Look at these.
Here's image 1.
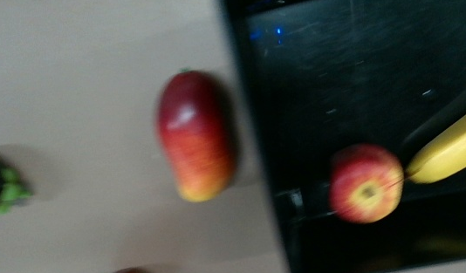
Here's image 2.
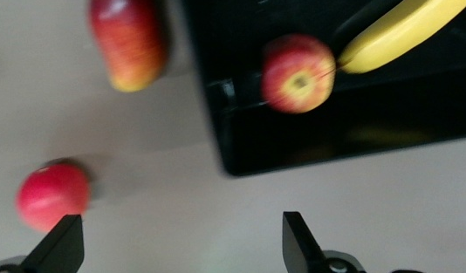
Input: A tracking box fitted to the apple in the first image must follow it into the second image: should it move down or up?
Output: Up.
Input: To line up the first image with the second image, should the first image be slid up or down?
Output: Up.
